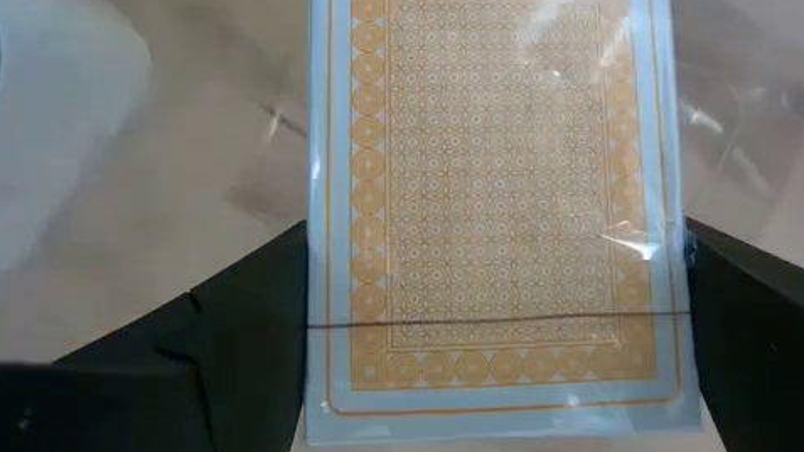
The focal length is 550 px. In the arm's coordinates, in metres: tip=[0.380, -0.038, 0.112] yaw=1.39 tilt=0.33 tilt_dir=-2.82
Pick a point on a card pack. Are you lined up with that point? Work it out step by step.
Card pack: at (494, 167)
Where the gripper would land: (506, 249)
Gap right in the image ~ 0.000 m
Gap up in the image ~ 0.017 m
Image right, in the arm's axes = (cos(yaw), sin(yaw)) = (cos(1.39), sin(1.39)) = (0.180, 0.984)
Image up, in the arm's axes = (-sin(yaw), cos(yaw)) = (-0.984, 0.180)
Move = gap right * image right + gap up * image up = 0.000 * (0.180, 0.984) + 0.017 * (-0.984, 0.180) = (-0.017, 0.003) m
Goal = tip + move = (0.380, -0.038) + (-0.017, 0.003) = (0.363, -0.035) m
Distance to move = sqrt((-0.017)**2 + 0.003**2) = 0.017 m
Lined up (within 0.02 m)? 0.017 < 0.02, so yes
